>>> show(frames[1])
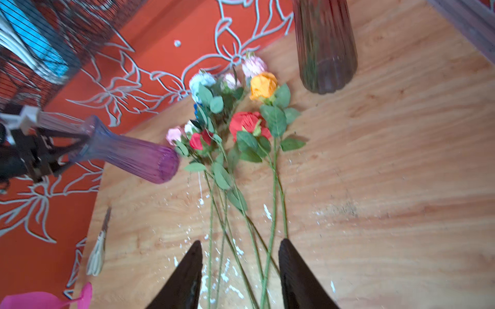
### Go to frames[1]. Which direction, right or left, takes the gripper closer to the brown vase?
right

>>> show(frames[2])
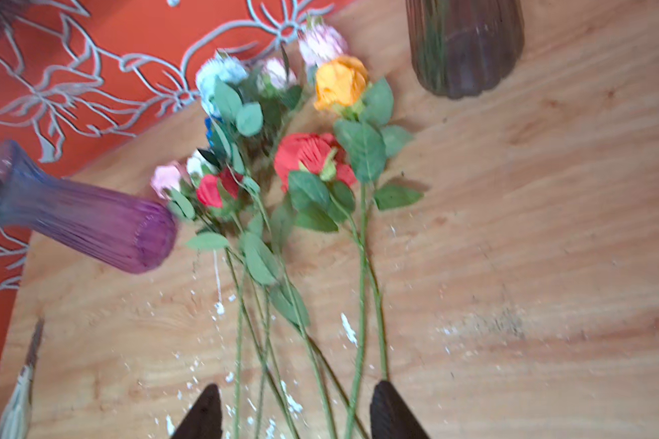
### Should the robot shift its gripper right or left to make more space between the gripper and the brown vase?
left

